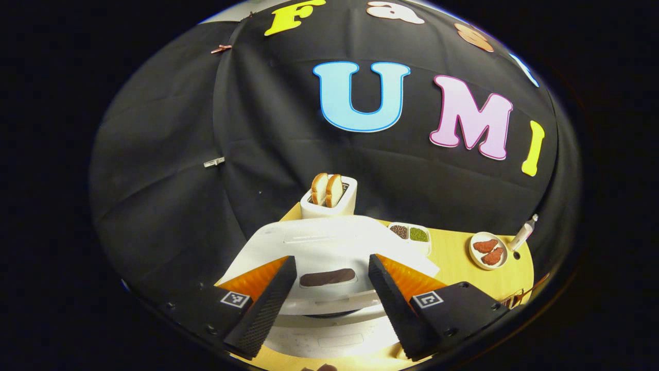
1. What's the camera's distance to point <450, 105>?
about 360 mm
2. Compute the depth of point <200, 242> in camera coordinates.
about 577 mm
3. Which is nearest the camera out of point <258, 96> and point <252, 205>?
point <258, 96>
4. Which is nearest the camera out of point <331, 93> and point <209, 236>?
point <331, 93>
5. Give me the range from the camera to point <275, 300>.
about 84 mm
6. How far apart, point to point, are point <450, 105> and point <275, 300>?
about 647 mm
